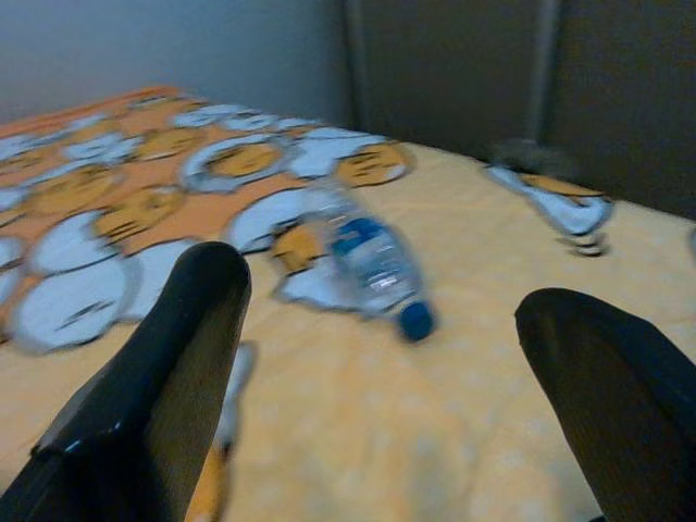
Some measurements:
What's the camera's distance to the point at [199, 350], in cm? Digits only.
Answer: 7.3
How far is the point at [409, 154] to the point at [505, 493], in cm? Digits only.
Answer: 45.2
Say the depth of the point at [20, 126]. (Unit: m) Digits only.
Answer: 0.971
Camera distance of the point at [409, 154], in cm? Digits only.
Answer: 60.4
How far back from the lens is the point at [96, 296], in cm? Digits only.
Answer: 42.7
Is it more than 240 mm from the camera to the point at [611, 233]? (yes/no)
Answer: Yes
